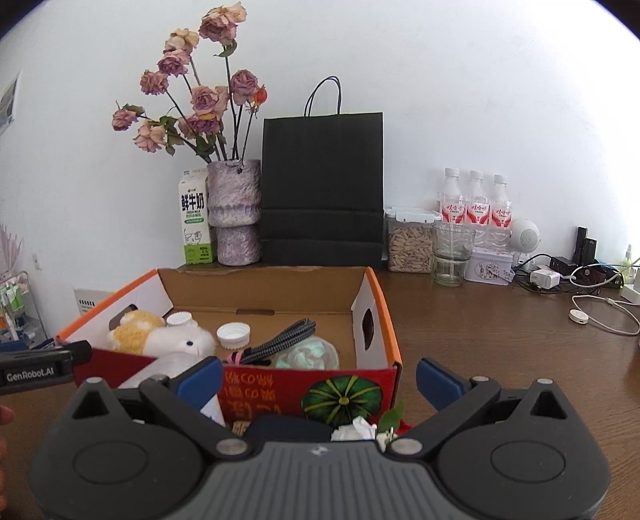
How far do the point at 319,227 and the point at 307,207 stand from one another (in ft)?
0.157

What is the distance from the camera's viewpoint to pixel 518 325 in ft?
1.255

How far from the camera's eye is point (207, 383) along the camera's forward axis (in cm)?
10.9

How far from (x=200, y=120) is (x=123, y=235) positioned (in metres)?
0.596

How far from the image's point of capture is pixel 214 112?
47.6 centimetres

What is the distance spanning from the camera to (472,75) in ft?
1.678

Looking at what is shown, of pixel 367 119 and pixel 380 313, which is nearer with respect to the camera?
pixel 380 313

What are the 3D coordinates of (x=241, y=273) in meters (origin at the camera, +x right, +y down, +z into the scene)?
(-0.115, -0.022, 0.420)

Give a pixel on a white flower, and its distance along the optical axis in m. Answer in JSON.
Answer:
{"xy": [356, 430], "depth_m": 0.172}

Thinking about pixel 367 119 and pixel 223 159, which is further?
pixel 223 159

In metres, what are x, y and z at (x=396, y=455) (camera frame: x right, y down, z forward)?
(0.016, 0.035, 0.053)

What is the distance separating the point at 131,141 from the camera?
0.717m

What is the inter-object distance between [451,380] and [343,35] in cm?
78.2

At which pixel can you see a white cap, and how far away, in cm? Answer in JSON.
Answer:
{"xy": [233, 334], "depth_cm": 34.8}

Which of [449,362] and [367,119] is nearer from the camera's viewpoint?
[449,362]

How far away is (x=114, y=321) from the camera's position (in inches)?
12.17

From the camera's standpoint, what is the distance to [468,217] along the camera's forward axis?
1.960 ft

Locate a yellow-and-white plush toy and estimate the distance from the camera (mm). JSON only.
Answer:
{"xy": [160, 334], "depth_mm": 276}

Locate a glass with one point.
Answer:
(452, 254)

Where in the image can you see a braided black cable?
[280,340]

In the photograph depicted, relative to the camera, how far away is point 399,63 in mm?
538

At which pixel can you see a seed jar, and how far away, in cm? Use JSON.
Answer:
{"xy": [410, 244], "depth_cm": 58.8}

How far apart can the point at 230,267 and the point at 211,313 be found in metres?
0.263
